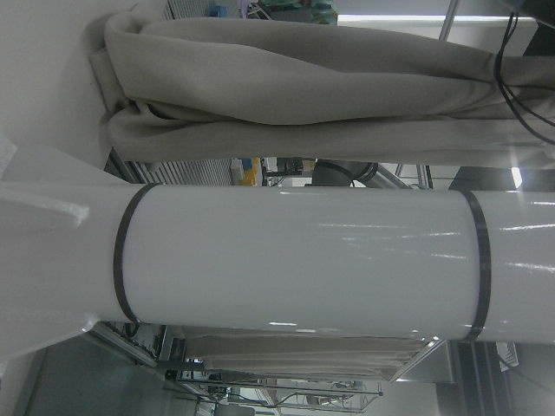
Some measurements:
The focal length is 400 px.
How far back from the lens is the spot at pixel x=206, y=198, in mm? Roughly is fine. Answer in JSON.
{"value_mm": 319}
How far back from the lens is the spot at pixel x=151, y=243, in mm? Roughly is fine. Answer in JSON.
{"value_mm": 295}
How far back from the lens is the spot at pixel x=113, y=101, in mm? Roughly is fine. Answer in JSON.
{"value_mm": 642}
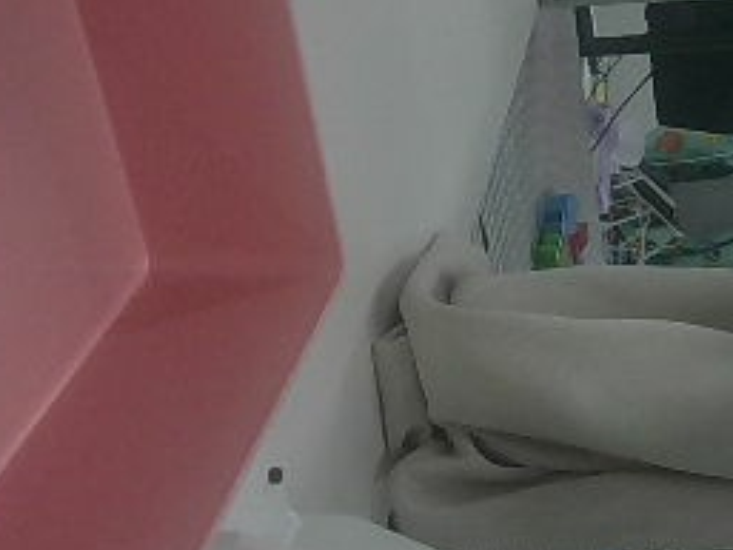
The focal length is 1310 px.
How far back from the lens is the spot at pixel x=192, y=138, in mm? Roughly is fine. Answer in JSON.
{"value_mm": 634}
How far back from the lens is the spot at pixel x=138, y=280, in mm? Roughly is fine. Answer in JSON.
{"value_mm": 669}
How far back from the lens is the spot at pixel x=175, y=226, in mm? Roughly is fine. Answer in JSON.
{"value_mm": 664}
